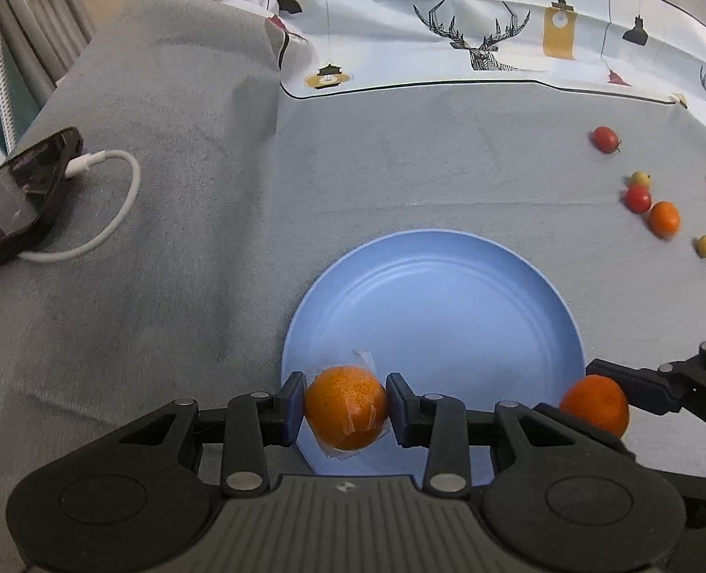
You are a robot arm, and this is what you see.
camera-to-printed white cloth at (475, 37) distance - 16 inches
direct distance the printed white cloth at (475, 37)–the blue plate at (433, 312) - 18 inches
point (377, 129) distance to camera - 13 inches
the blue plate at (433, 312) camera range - 9 inches
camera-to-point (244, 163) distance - 10 inches
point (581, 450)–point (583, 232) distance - 11 inches
